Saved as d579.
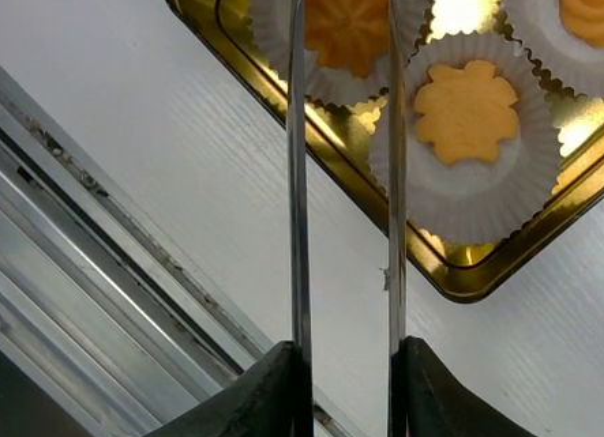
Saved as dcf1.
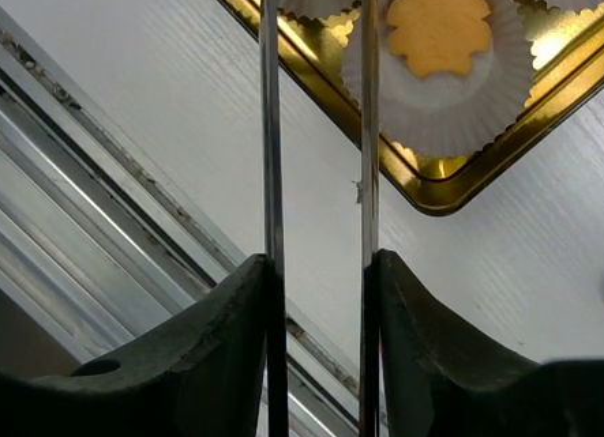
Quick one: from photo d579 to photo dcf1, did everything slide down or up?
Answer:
up
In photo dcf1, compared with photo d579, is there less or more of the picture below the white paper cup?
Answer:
more
